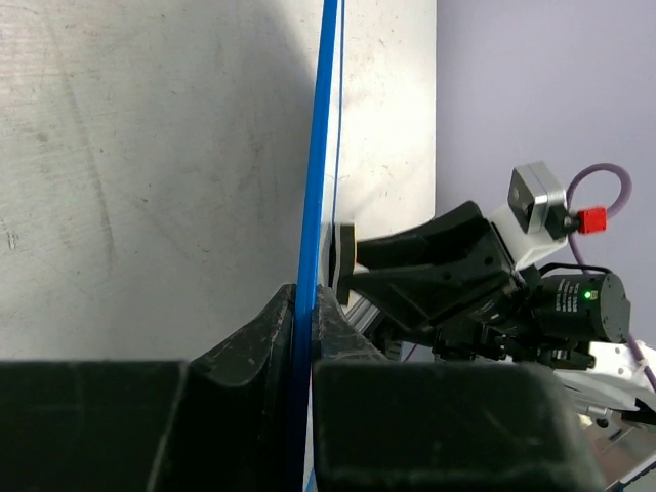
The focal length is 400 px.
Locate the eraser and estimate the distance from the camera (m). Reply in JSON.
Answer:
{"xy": [346, 261], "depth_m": 0.316}

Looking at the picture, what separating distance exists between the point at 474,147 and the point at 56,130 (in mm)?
685

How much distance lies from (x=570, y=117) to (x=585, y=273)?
1.359 feet

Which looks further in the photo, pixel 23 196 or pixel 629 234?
pixel 629 234

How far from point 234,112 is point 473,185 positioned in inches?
23.32

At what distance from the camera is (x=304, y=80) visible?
1.106 ft

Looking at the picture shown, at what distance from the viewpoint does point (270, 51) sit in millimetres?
295

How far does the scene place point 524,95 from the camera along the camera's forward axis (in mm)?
653

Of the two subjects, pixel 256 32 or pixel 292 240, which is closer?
pixel 256 32

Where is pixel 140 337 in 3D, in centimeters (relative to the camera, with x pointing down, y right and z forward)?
(5.0, -10.3, 23.0)

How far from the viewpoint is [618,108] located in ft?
1.98

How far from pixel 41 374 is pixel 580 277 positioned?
1.257 ft

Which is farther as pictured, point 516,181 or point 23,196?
point 516,181

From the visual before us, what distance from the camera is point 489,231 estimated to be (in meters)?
0.33

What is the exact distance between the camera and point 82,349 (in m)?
0.20

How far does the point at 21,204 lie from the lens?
0.557ft

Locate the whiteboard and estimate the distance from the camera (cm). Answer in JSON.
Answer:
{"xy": [319, 155], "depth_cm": 14.2}

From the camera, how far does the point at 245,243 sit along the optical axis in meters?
0.30

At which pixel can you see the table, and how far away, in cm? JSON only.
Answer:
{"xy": [155, 155], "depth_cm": 22.3}

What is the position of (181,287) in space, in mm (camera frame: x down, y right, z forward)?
(24, -86, 251)
